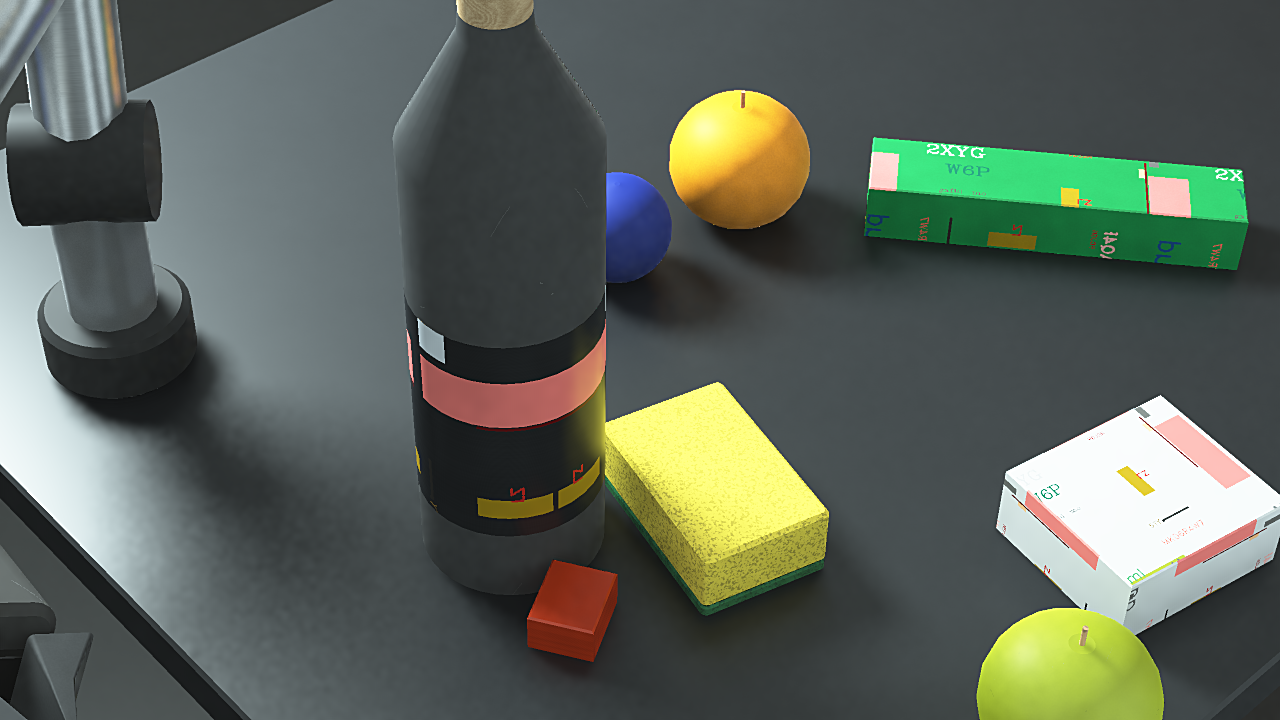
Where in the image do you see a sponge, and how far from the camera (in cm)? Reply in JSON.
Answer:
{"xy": [714, 498], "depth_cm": 103.6}

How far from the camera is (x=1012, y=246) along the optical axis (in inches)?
48.52

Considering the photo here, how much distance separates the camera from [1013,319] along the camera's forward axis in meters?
1.191

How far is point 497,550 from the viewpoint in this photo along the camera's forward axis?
1021mm

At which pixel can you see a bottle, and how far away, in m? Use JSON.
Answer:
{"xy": [505, 302], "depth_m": 0.920}

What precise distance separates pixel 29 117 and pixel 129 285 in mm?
100

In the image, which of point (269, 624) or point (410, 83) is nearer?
point (269, 624)

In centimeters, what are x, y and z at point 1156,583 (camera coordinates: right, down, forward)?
(23.4, 10.1, 100.8)

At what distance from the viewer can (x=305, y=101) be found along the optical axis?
1.329m

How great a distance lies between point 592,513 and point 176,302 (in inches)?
10.18

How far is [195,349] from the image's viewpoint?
1.158m

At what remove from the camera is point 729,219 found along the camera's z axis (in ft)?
3.985

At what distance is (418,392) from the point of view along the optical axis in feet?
3.232

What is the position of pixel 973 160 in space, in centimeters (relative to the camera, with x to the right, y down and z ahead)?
(18.5, -11.1, 123.7)

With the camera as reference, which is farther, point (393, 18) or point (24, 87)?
point (24, 87)

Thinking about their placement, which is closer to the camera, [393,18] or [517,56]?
[517,56]

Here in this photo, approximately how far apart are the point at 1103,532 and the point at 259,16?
1818 millimetres

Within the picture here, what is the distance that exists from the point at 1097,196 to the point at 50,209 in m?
0.552

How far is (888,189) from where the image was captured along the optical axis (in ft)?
3.995
